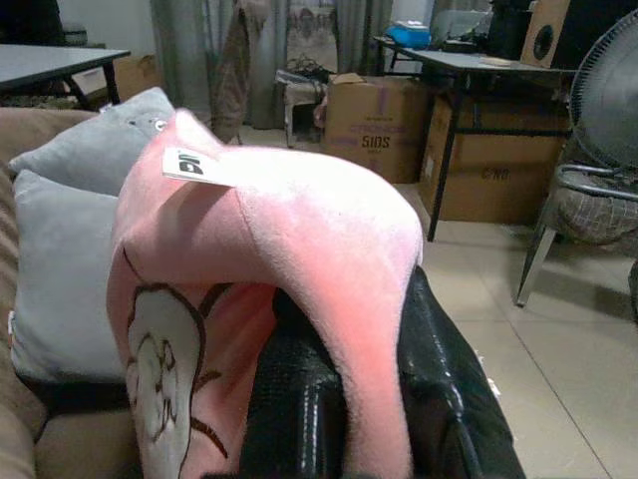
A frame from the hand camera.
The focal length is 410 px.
Give me the depth of the pink fabric at (329, 258).
Answer: The camera is 65 mm from the pink fabric at (329, 258).
I'd like the distance from the camera to pixel (285, 296).
Answer: Pixel (285, 296) sits about 69 mm away.
What's the depth of pixel (117, 145) in this frame?
Answer: 615 mm, roughly.
Camera distance of pixel (155, 262)?
Answer: I'd estimate 109 mm.
So how far is the pink fabric at (329, 258) from pixel (163, 340)?
Answer: Roughly 86 mm.
What's the camera's distance to pixel (163, 340)?
Answer: Close to 128 mm.
